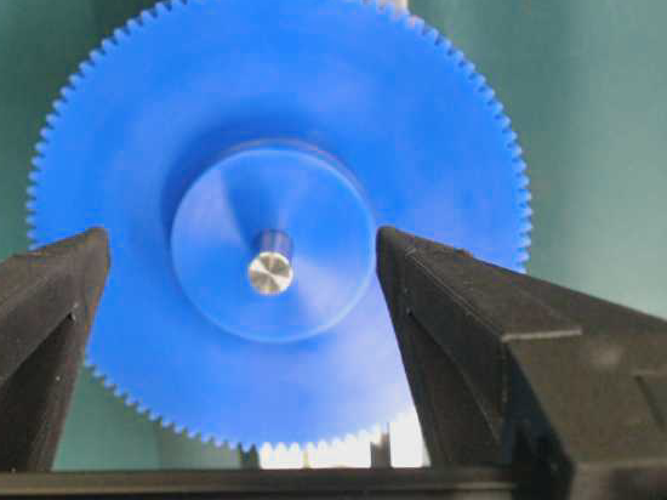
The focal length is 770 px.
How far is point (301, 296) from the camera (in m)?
0.228
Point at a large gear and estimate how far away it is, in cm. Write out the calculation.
Position in the image: (307, 112)
Edge pixels: (118, 389), (421, 21)
Apparent span = √((421 - 118)² + (389 - 21)²) = 477 px
Actual span ≈ 14.8 cm
Depth = focal length × actual span / apparent span = 770 × 14.8 / 477 = 23.9 cm
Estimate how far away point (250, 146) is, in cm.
22.2
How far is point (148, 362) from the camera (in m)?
0.248
